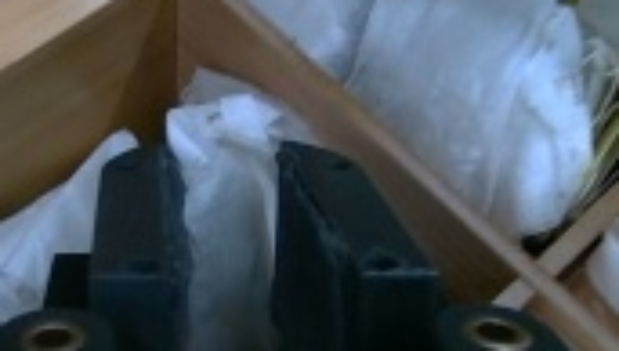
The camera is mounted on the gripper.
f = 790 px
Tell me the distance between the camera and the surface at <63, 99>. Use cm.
I'd estimate 12.0 cm.
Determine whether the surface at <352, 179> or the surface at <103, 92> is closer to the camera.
The surface at <352, 179> is nearer the lens.
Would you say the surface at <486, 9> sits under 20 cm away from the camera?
yes
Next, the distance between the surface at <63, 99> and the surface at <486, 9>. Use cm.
Just about 6.8 cm.
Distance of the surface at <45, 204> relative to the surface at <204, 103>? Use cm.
I'd say 3.1 cm.
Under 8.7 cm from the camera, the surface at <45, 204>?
no
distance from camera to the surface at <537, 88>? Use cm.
The depth is 12.2 cm.
